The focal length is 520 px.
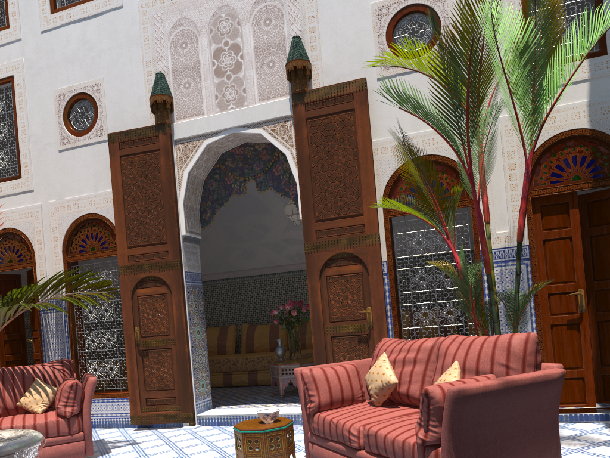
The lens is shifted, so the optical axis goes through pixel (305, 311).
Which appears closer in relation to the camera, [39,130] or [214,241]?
[39,130]

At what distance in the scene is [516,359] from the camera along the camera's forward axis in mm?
2179

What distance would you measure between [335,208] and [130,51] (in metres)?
2.35

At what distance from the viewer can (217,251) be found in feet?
22.4

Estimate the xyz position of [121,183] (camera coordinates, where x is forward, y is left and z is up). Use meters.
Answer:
(4.41, 1.55, 1.08)

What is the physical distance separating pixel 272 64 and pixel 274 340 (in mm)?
3195

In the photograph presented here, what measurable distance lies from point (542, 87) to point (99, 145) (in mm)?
3625

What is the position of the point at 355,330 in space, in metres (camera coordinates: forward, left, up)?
(3.85, -0.38, -0.14)

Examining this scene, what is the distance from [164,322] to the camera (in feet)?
14.3

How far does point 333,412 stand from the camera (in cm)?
280

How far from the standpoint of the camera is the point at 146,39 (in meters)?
4.43

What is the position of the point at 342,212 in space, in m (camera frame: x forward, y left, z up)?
(3.86, -0.28, 0.73)

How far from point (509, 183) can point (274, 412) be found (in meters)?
2.27

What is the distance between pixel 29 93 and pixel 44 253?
150cm

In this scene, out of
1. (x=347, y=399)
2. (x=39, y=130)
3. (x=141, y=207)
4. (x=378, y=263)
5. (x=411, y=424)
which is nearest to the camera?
(x=411, y=424)

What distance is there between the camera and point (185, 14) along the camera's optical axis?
430 cm

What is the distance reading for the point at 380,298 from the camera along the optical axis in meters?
3.77

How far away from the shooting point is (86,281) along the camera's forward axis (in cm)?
374

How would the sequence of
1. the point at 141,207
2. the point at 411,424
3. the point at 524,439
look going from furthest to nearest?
the point at 141,207, the point at 411,424, the point at 524,439

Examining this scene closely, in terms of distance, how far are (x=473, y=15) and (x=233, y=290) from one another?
14.8 ft

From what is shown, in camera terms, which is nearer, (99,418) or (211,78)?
(211,78)

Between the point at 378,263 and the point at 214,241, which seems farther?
the point at 214,241

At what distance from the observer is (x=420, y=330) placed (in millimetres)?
5749
